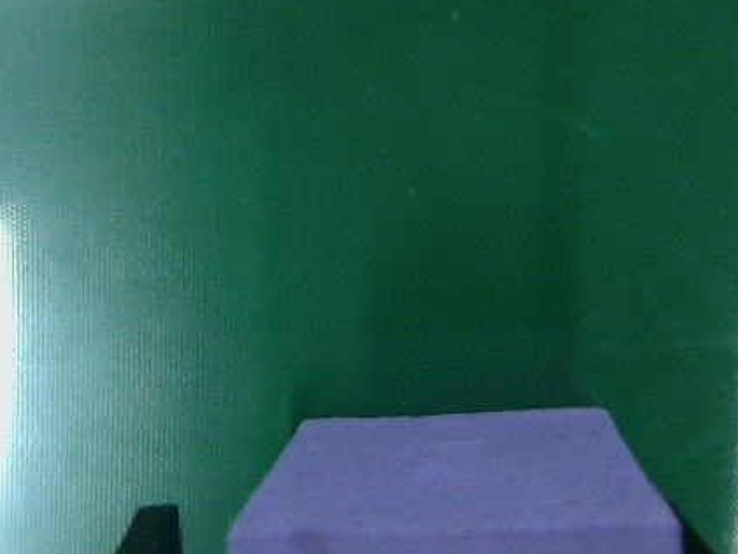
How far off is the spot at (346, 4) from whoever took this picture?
0.156 meters
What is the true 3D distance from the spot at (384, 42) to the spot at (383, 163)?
0.024 meters
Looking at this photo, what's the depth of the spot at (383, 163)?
0.161 meters
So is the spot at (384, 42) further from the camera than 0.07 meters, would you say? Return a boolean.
true
